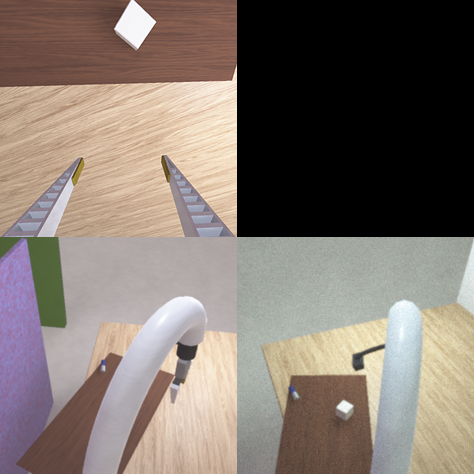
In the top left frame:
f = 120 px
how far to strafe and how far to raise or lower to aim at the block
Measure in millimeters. 16 right and 149 up
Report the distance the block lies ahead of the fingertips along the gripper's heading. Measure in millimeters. 89
